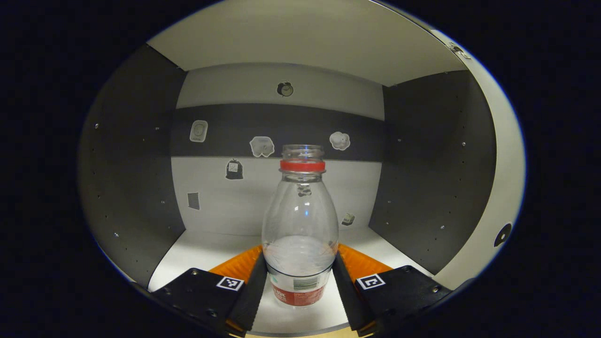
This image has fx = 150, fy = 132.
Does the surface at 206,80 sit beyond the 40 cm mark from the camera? No
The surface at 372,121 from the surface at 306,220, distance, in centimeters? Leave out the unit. 31.4
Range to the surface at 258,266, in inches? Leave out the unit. 3.6
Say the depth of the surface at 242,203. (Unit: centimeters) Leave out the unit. 28.8
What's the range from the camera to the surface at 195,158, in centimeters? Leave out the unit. 24.4
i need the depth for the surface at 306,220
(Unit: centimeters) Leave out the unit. 8.8
